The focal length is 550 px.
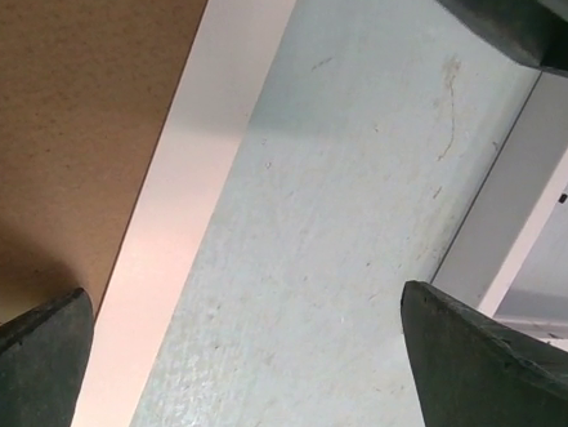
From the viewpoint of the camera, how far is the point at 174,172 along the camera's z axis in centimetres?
15.1

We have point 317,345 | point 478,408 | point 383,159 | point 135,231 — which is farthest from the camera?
point 317,345

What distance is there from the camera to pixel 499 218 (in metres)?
0.259

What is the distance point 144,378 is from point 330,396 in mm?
107

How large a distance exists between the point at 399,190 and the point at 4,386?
6.32 inches

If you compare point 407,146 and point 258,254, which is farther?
point 407,146

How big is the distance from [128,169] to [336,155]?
0.076 metres

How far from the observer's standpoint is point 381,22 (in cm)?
17.6

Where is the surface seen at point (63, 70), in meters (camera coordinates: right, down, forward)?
(-0.049, -0.032, 0.121)

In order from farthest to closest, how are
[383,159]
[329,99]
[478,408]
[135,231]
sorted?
[383,159]
[329,99]
[135,231]
[478,408]

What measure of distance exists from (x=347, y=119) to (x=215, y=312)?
78 millimetres

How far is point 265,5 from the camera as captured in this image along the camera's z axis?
14.7 cm

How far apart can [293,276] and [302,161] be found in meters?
0.045

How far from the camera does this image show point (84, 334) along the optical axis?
147mm

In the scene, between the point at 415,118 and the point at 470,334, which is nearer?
the point at 470,334

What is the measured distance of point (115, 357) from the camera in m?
0.165

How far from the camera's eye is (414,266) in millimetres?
251

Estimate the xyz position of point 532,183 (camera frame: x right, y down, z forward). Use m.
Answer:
(0.109, -0.013, 0.252)

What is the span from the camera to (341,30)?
167 millimetres

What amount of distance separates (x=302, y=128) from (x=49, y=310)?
0.092m

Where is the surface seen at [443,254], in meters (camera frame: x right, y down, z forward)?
(0.074, 0.019, 0.263)

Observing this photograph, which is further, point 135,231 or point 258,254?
point 258,254

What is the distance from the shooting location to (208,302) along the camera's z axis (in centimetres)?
18.1
